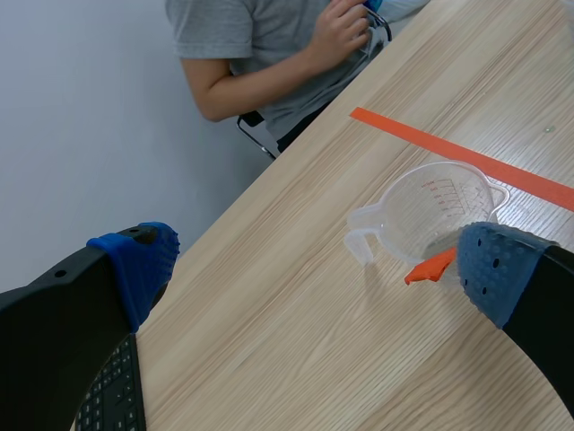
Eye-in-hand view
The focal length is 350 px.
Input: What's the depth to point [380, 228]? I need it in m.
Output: 0.300 meters
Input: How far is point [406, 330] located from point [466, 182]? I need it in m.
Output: 0.141 meters
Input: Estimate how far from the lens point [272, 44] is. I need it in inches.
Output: 31.0 inches
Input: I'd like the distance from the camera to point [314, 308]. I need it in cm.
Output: 39.1 centimeters
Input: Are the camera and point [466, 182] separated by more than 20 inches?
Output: No
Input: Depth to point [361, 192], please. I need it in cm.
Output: 44.5 centimeters
